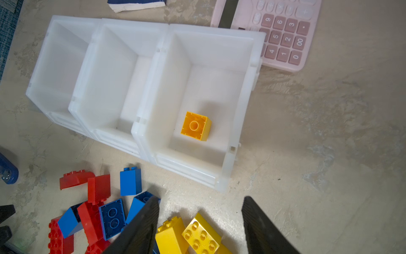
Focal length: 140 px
Relative to the TCP, is the pink calculator @ (283, 33) off to the right?
Yes.
Am I supposed to move up or down in my camera frame to point at the pink calculator @ (283, 33)?
up
